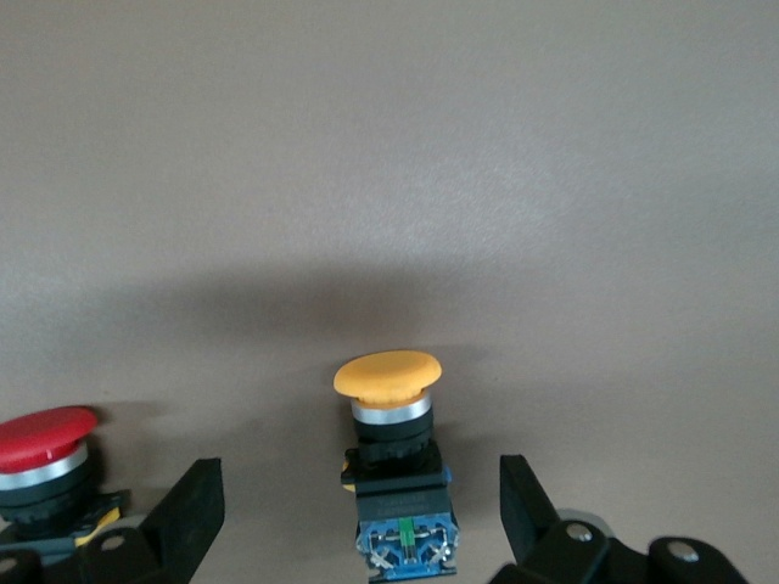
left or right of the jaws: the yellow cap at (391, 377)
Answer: right
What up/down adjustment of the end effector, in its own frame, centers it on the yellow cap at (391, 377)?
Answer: up: 2.8 cm
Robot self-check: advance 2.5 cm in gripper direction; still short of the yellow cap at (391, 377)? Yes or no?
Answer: no
